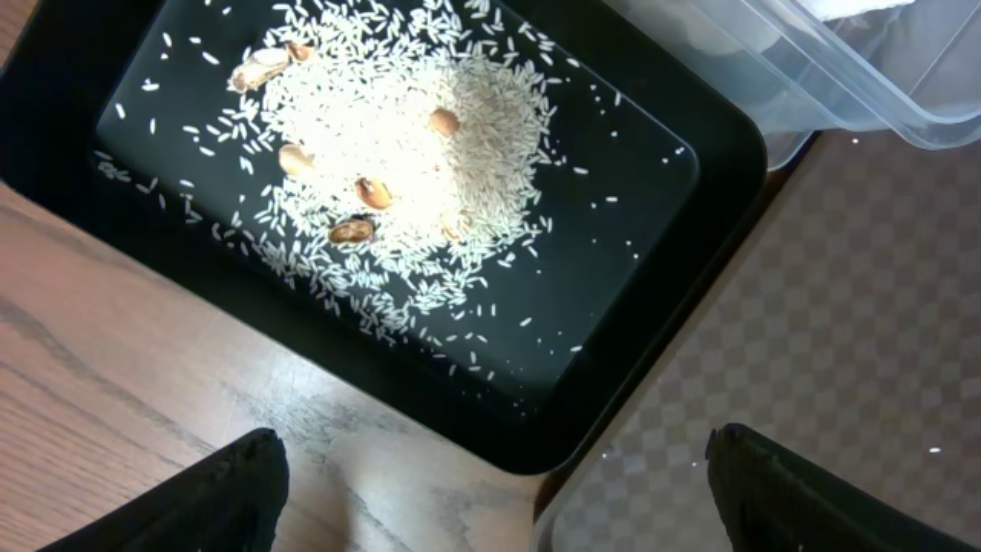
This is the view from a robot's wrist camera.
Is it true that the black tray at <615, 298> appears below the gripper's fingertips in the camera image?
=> no
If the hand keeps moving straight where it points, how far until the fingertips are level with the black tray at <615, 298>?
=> 0.154 m
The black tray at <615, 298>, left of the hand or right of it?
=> right
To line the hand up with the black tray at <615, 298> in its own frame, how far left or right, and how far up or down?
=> 0.063 m to the right / 0.050 m down
